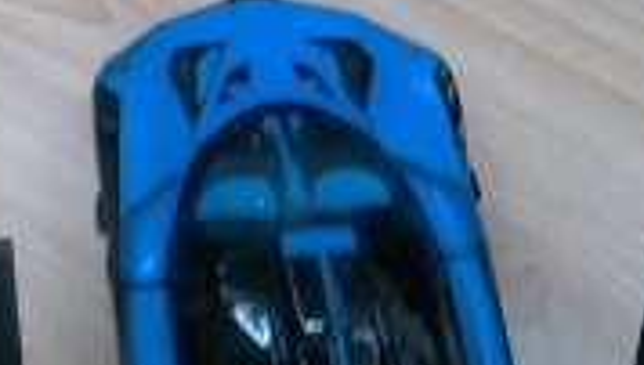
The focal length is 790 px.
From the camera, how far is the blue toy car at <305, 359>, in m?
It's roughly 0.12 meters from the lens.
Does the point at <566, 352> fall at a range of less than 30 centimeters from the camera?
yes
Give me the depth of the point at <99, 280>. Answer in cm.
Somewhere near 15 centimeters.
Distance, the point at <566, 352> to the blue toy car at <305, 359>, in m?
Looks like 0.06 meters.
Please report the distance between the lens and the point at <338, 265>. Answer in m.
Roughly 0.13 meters from the viewpoint.
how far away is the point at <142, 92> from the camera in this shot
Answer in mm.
That's 139 millimeters.
